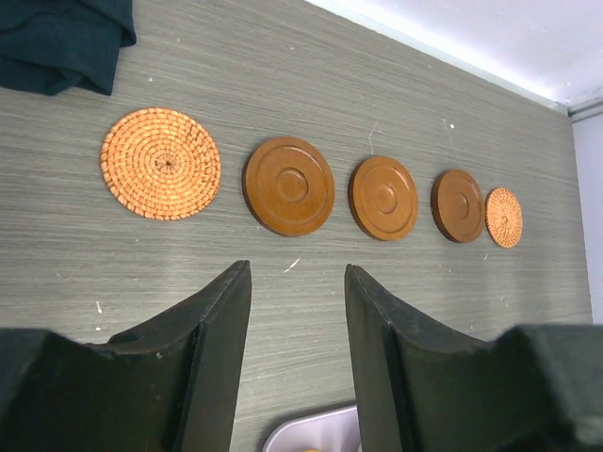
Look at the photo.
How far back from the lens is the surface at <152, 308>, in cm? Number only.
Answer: 32.4
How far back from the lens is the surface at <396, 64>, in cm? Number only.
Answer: 52.2
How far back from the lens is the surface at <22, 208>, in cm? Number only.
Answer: 28.6
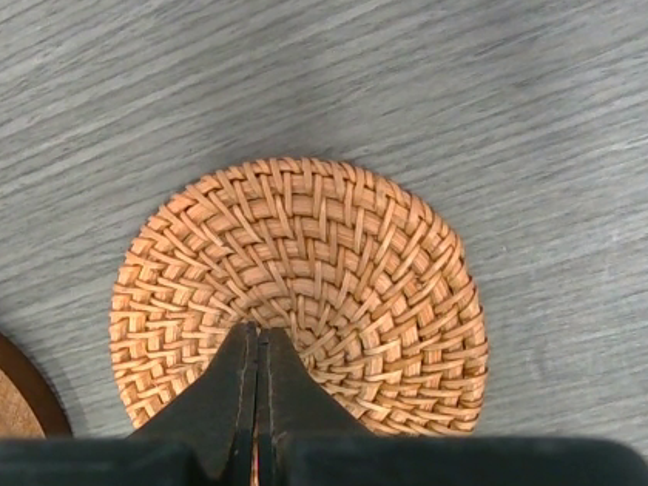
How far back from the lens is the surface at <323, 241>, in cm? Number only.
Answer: 14.4
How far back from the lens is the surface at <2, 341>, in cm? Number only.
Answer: 16.2
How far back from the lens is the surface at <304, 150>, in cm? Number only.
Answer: 14.6
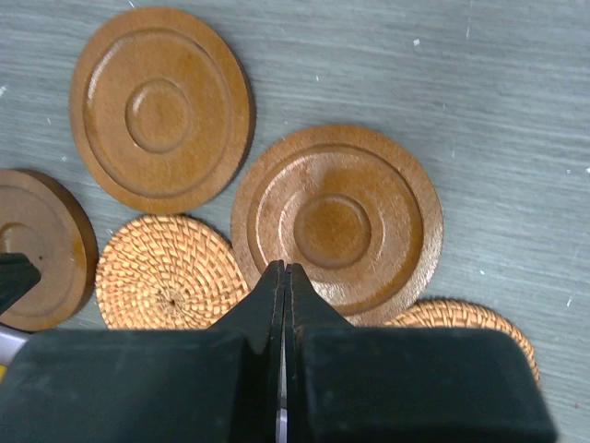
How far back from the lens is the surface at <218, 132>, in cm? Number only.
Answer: 19.2
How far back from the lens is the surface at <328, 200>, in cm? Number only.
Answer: 18.9
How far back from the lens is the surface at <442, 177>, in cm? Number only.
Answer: 18.1
